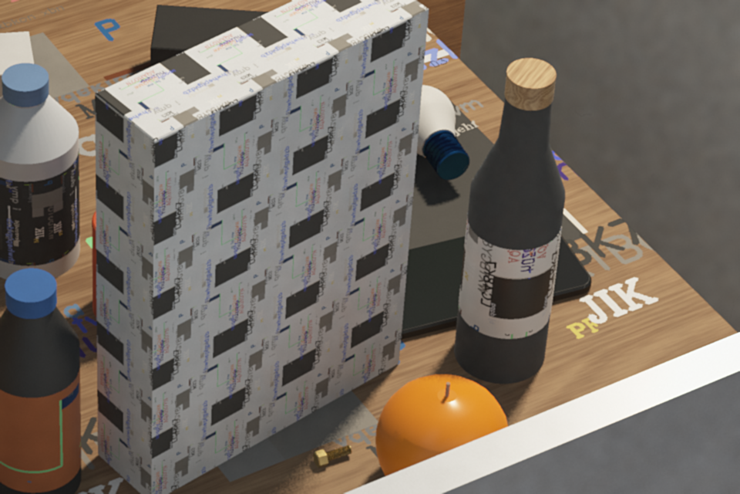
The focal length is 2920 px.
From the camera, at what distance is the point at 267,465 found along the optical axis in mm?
1828

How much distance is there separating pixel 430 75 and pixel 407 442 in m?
0.450

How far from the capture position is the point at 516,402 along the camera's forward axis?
74.16 inches

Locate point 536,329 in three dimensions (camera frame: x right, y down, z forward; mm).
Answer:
(107, 53, 1874)

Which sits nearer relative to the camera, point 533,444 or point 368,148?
point 533,444

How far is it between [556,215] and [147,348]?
0.913 feet

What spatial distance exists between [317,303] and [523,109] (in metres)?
0.176

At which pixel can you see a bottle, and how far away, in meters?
[512, 237], 1.815 meters

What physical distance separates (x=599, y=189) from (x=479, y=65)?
185 millimetres

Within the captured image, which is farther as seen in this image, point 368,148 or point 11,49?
point 11,49

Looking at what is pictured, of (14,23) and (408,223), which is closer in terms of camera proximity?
(408,223)

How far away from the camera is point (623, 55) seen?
2358mm

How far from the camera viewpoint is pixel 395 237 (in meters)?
1.823

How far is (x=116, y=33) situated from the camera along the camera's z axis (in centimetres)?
215.9

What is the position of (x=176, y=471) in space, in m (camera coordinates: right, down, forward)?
(-0.119, 0.138, 1.797)

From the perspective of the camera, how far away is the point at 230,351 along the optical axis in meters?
1.768

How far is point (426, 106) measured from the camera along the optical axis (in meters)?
2.041

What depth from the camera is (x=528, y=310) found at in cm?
185.8
